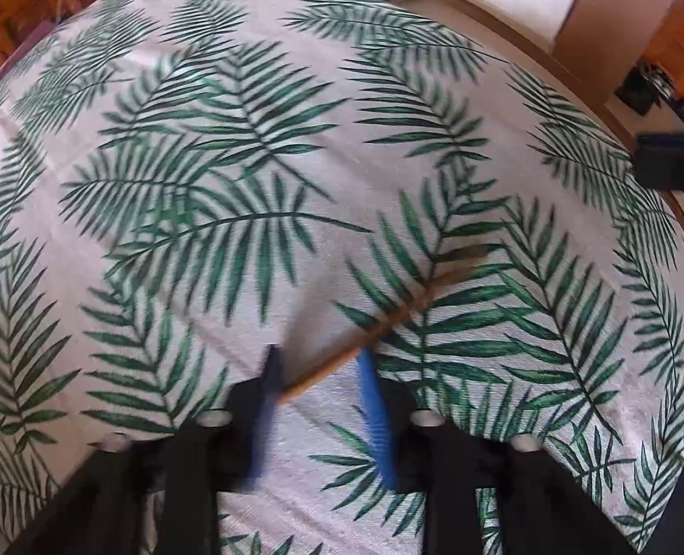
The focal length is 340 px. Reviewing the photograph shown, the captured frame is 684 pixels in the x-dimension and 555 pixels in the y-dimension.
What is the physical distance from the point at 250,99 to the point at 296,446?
0.18 m

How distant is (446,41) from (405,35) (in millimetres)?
35

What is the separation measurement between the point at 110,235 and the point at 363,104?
15.5cm

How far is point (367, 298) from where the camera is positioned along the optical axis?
0.449 feet

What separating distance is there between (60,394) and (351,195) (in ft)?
0.57

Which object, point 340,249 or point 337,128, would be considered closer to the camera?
point 340,249

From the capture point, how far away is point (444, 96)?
0.18m

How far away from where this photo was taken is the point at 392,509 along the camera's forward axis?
0.360 feet

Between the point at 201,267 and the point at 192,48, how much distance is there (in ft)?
0.60

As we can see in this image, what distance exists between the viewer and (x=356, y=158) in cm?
15.9

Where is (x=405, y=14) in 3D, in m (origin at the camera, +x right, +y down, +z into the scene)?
(0.059, -0.224, 0.217)

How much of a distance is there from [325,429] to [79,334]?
12.3 cm

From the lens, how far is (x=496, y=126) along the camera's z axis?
176 millimetres

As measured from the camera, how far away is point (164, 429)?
0.11 metres

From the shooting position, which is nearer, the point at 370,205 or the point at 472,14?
the point at 370,205

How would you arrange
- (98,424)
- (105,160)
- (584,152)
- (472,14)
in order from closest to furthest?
(98,424) → (105,160) → (584,152) → (472,14)

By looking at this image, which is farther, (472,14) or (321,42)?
(472,14)

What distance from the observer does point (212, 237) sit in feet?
0.46

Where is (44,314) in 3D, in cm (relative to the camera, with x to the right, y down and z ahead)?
(-15.5, 2.0, 12.3)

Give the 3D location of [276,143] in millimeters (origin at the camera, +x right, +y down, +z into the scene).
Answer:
(-33, -69, 160)

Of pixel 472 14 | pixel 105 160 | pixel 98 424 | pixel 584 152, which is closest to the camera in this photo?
pixel 98 424

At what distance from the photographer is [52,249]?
5.28 inches

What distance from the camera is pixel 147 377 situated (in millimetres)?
120
